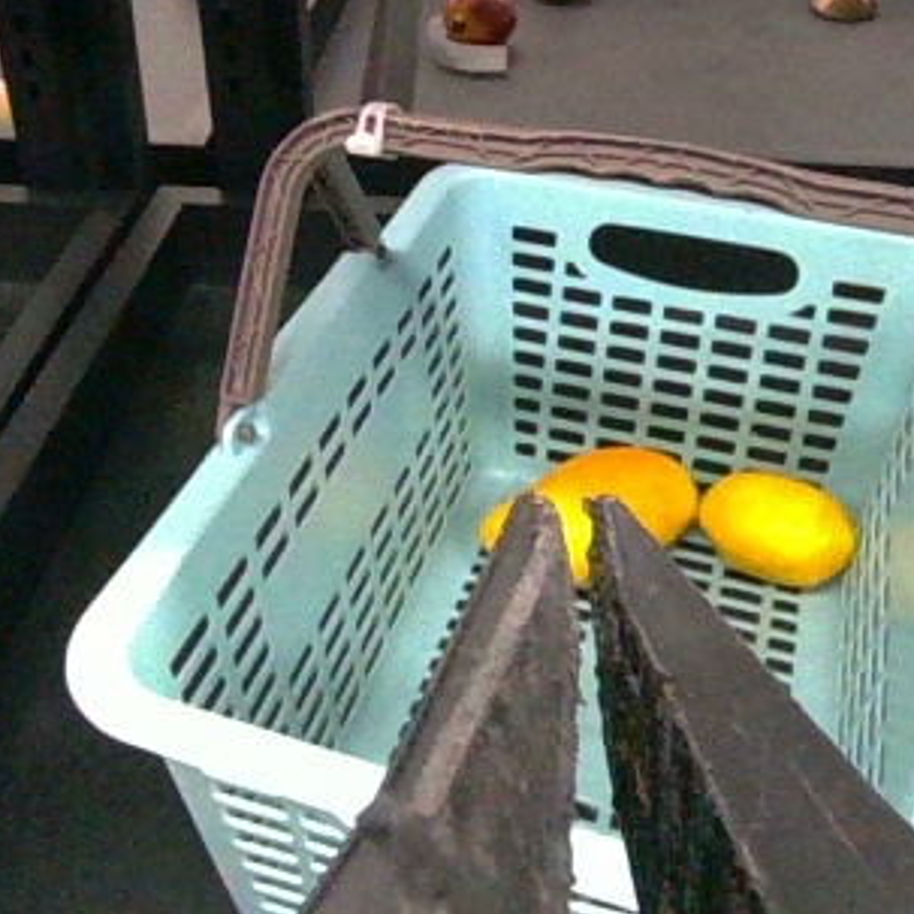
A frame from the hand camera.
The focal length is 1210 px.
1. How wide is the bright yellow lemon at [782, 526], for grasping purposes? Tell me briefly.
For the bright yellow lemon at [782, 526], the width is 55 mm.
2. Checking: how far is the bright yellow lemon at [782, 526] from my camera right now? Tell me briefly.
The distance from the camera to the bright yellow lemon at [782, 526] is 619 mm.
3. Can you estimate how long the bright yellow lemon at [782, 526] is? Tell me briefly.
Lengthwise, the bright yellow lemon at [782, 526] comes in at around 82 mm.
